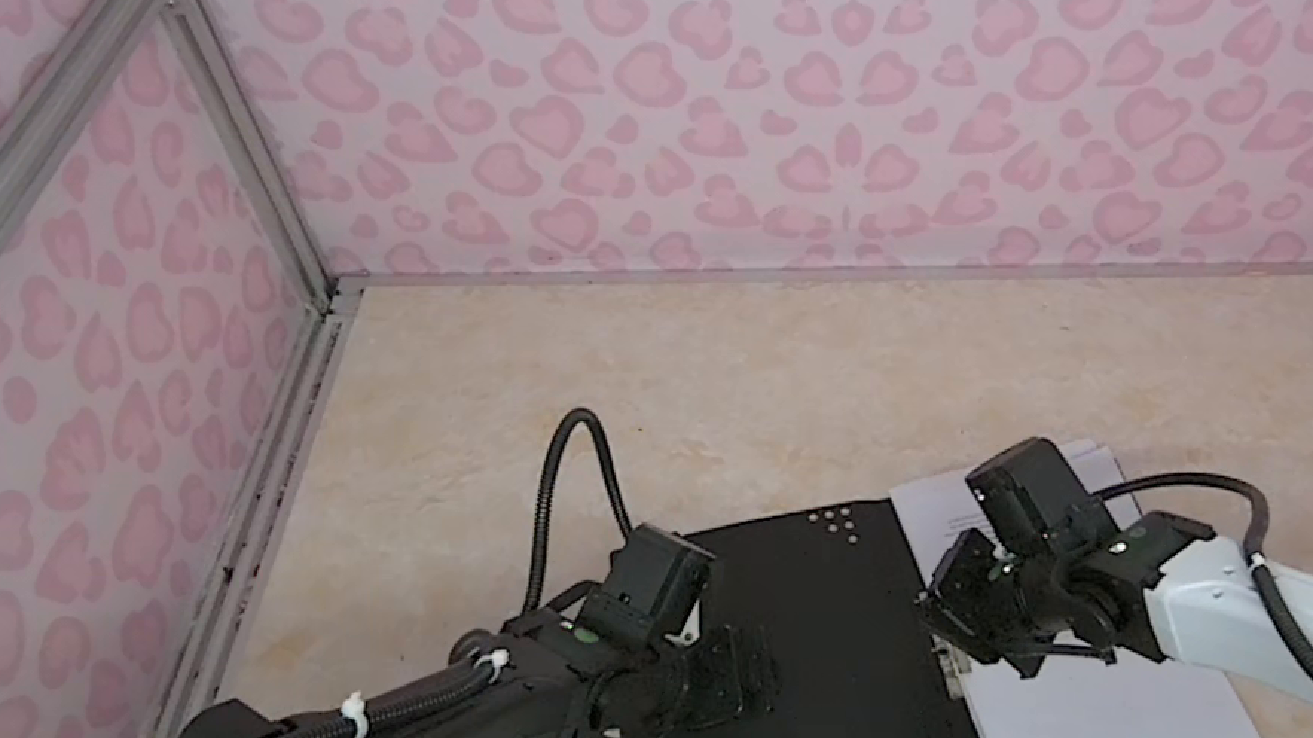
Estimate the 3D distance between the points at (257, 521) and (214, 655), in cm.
14.0
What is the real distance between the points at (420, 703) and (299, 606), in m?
0.522
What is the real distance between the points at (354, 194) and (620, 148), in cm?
29.6
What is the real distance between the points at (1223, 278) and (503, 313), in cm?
79.6
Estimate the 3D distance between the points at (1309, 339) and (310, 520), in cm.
103.4
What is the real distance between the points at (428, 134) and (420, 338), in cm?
21.8
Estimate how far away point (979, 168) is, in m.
1.165
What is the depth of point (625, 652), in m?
0.671
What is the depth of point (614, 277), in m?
1.256
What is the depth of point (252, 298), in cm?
115.5
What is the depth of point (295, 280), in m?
1.231
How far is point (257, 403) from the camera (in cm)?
116.8
